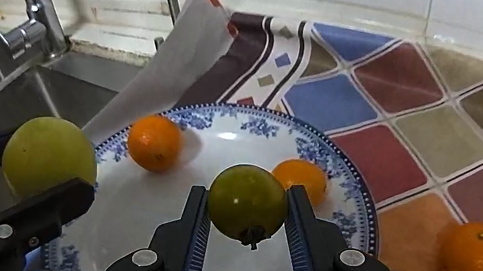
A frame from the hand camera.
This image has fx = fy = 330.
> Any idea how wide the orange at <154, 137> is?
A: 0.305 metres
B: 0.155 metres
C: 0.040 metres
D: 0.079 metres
C
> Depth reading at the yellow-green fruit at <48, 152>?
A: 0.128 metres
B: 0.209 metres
A
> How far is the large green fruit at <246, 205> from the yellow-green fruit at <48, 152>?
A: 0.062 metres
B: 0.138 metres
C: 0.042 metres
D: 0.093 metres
D
